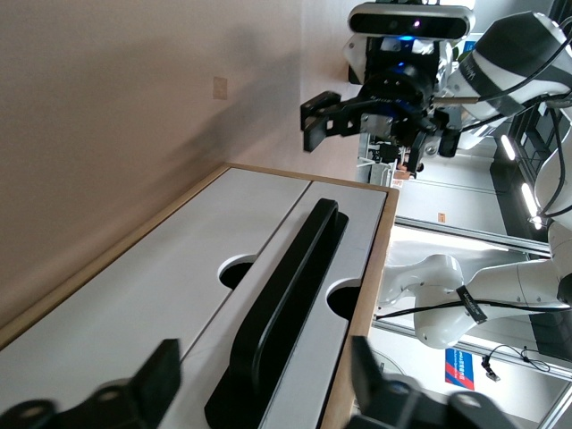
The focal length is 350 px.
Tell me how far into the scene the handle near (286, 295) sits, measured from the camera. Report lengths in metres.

Around 0.196m

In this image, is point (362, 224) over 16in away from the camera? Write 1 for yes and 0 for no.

0

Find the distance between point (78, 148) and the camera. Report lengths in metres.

Around 0.232m

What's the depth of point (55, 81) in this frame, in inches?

Around 8.2in

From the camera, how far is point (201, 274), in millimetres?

Around 255mm

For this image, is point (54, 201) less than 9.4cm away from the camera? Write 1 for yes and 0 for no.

0

